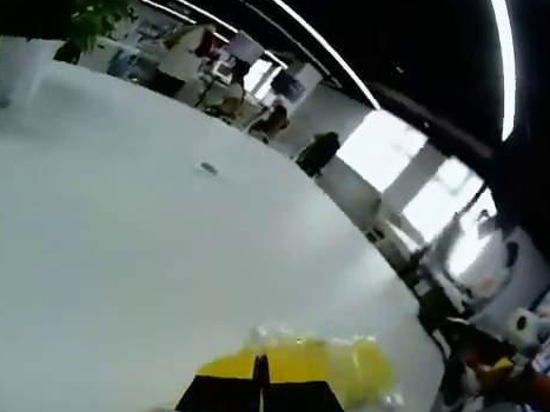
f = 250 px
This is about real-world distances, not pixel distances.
Euclidean point (111, 88)–point (291, 225): 25.2 inches.
point (395, 105) z distance from camera: 179.8 inches.
lens-to-point (299, 199) distance: 29.1 inches.
point (291, 225) distance from viewpoint: 20.8 inches.
